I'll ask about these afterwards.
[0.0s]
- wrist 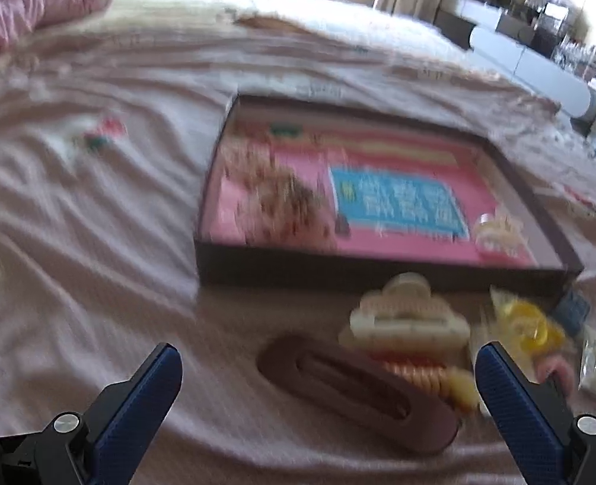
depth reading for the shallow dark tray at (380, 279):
218 millimeters
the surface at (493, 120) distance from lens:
551 millimeters
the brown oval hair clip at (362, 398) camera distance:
158 millimeters
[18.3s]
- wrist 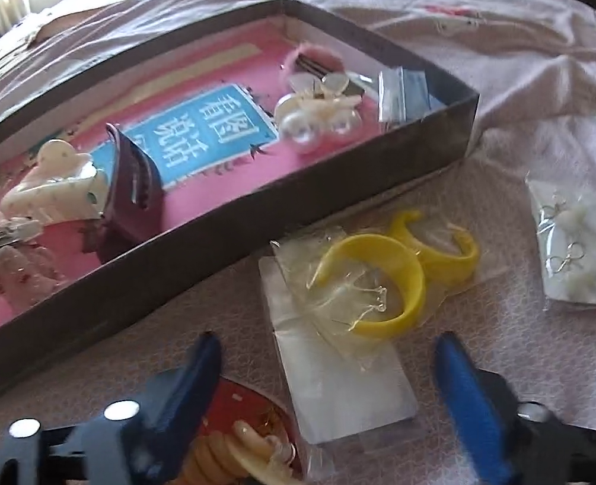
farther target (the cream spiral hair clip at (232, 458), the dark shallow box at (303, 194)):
the dark shallow box
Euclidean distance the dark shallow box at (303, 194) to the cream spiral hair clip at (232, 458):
94 millimeters
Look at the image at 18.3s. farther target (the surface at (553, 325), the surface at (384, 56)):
the surface at (384, 56)
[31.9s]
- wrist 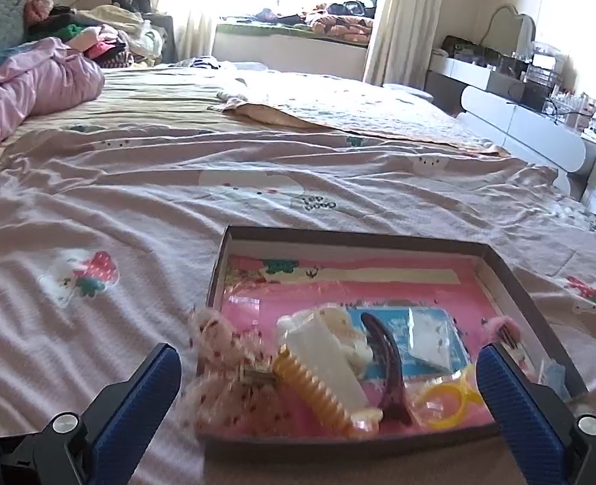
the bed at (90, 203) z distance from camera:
426 millimeters
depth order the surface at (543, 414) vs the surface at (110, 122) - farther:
the surface at (110, 122)
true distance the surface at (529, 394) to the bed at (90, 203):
494 millimeters
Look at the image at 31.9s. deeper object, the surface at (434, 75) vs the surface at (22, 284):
the surface at (434, 75)
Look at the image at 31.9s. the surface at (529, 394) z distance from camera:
74 millimeters
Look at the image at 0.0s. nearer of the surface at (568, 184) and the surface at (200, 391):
the surface at (200, 391)
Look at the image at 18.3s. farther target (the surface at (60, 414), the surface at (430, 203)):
the surface at (430, 203)
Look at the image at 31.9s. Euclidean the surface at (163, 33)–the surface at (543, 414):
2697 millimeters
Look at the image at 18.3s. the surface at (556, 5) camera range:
324 millimeters
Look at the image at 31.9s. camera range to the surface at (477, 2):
2302 millimeters
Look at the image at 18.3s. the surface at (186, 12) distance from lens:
393 millimeters
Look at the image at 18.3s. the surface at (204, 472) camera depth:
90 millimeters
